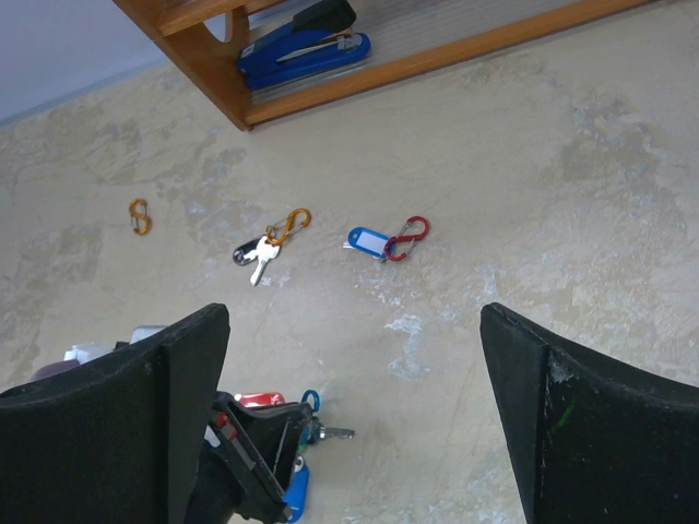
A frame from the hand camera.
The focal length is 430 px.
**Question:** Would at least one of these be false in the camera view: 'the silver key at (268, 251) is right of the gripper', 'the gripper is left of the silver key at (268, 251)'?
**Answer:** yes

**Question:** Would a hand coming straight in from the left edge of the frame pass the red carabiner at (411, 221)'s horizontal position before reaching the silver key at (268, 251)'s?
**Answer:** no

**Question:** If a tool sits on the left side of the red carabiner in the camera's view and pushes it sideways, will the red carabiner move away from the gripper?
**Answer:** yes

